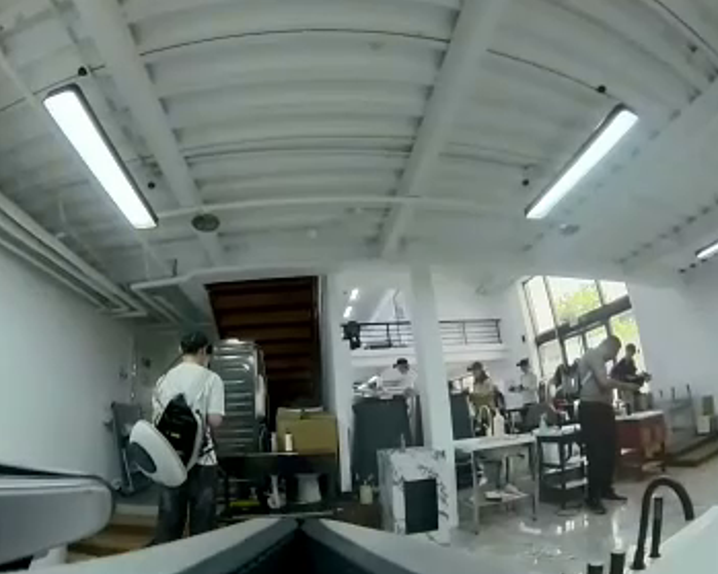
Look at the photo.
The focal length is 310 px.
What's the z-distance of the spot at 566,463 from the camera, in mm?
Around 2795 mm.

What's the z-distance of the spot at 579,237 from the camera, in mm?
Around 3561 mm.

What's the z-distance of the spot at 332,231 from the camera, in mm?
Around 3151 mm.

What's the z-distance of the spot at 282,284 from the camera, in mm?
Around 3642 mm.

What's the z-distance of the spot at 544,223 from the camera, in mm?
Around 3320 mm.

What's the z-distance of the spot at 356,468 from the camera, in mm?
Around 2759 mm.

